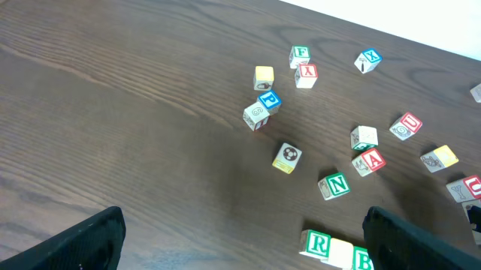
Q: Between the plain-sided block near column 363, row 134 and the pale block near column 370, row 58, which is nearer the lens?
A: The plain-sided block is closer.
